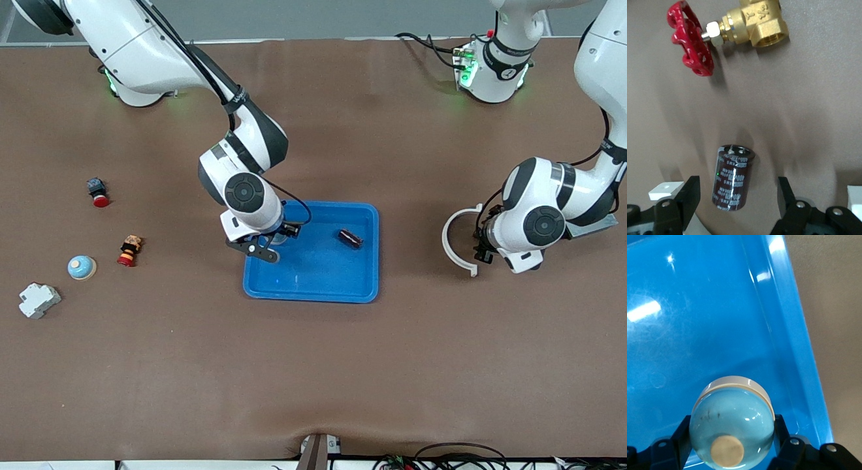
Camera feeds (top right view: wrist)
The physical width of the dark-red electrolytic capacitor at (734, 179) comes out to 3cm.
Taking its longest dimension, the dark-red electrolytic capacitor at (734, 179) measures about 5cm.
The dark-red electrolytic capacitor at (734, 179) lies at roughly 15cm from the camera.
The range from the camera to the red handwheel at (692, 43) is 12cm.
